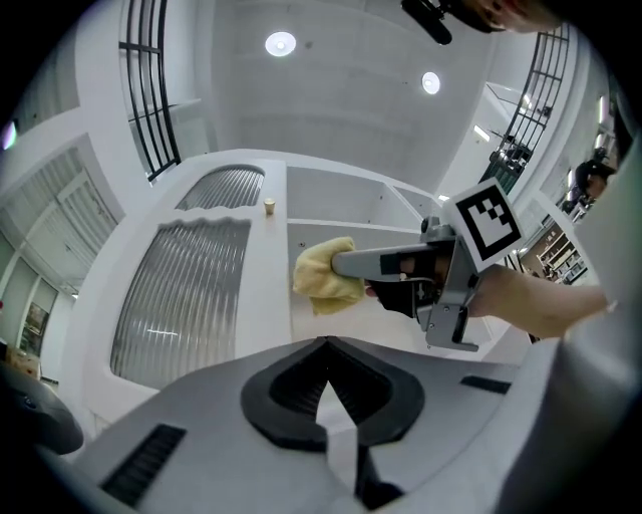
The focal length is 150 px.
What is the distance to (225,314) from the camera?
0.475ft

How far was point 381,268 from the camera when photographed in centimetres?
13.6

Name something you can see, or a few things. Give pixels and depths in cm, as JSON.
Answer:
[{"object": "cloth", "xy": [326, 274], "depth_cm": 17.3}]

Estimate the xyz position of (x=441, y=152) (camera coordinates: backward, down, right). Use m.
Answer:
(-2.827, -2.776, 3.065)

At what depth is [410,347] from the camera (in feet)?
1.319

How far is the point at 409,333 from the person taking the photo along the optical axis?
0.432 m

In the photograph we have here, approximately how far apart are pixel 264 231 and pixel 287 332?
0.154m

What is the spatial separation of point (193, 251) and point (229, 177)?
0.866 feet

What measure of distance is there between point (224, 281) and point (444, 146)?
496.2 centimetres

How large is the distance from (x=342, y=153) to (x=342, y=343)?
4.082m

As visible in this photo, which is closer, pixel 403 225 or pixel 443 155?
pixel 403 225

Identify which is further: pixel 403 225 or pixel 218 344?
pixel 403 225

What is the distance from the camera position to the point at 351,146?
10.087 ft

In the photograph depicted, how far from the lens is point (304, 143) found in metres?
2.930

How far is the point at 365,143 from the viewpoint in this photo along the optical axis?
3.023 metres

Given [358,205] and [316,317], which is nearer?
[316,317]

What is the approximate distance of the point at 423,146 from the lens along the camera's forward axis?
113.00 inches

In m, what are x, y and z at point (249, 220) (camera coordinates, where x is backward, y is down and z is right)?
(-0.234, -0.065, -0.123)
